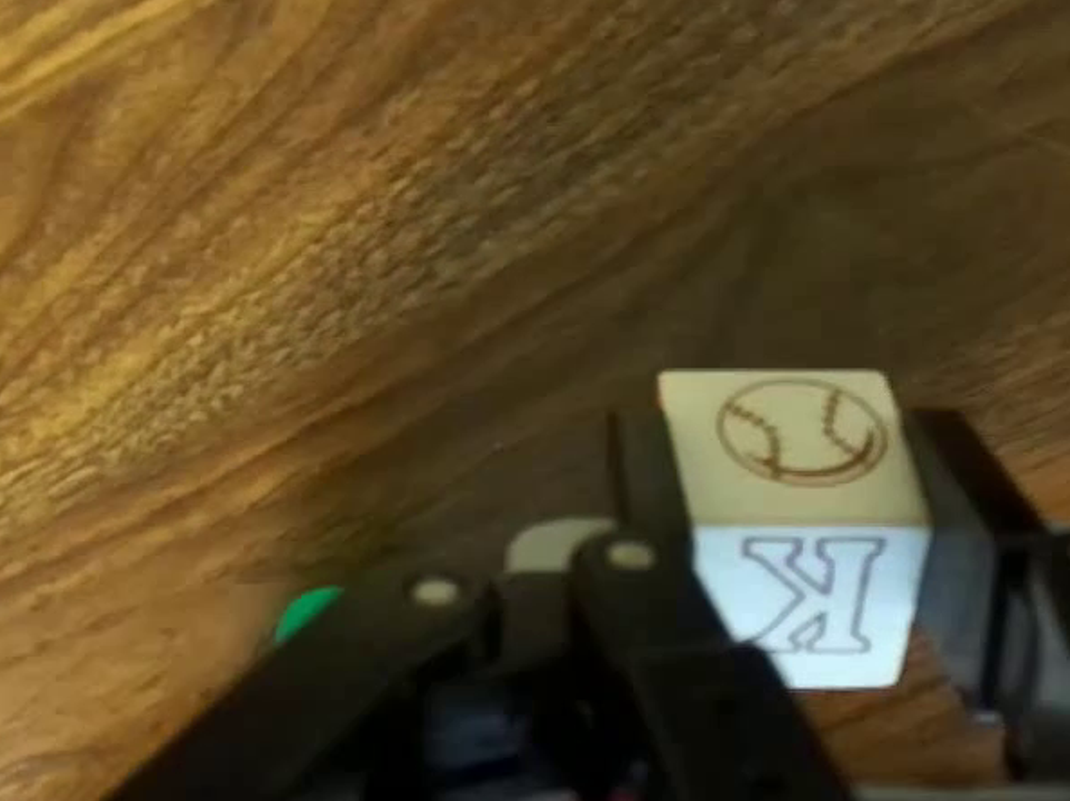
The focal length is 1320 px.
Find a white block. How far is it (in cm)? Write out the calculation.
Pixel: (785, 437)
Edge pixels: (776, 371), (842, 686)
Size in pixels = sqrt((842 - 776)^2 + (686 - 371)^2) = 322 px
True size: about 4.0 cm
Depth = focal length * true size / size in pixels = 1320 * 4.0 / 322 = 16.4 cm
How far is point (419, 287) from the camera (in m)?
0.278
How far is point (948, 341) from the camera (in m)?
0.289
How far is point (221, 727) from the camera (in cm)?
10.1
